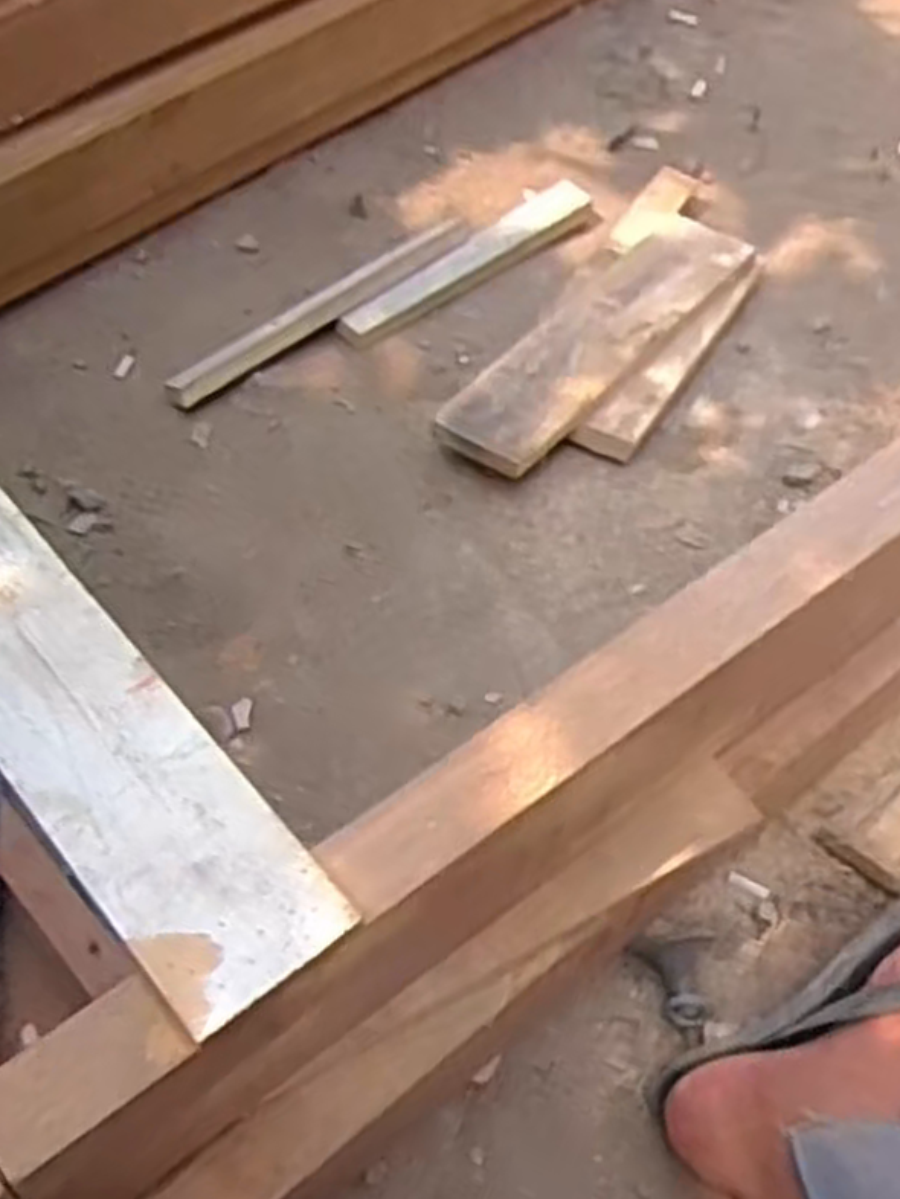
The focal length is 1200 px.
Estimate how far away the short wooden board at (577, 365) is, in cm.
110.1
